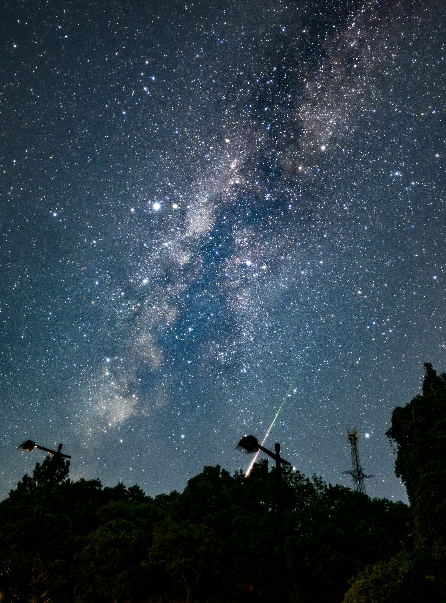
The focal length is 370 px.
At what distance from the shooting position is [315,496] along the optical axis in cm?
2659

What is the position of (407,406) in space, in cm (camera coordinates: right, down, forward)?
(959, 548, 1917)

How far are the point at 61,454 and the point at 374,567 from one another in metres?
14.5

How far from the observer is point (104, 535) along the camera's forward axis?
29141 mm

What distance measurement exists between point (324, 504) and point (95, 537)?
18054 millimetres

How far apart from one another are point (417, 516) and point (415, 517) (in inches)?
23.8

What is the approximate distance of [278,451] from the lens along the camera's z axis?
373 inches

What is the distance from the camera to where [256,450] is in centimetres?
898

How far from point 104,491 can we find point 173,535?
20.2m

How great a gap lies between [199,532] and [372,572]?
48.2 ft

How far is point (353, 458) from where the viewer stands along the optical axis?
193 ft

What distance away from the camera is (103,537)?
28.9 m

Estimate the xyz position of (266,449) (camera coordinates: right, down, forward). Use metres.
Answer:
(1.05, 3.54, 8.81)

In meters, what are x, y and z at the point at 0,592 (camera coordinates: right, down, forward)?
(-6.70, 8.73, 11.05)

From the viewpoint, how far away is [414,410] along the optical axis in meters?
18.2

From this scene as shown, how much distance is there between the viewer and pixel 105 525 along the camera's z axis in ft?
99.9

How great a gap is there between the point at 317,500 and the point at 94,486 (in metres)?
29.6

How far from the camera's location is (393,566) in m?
15.7
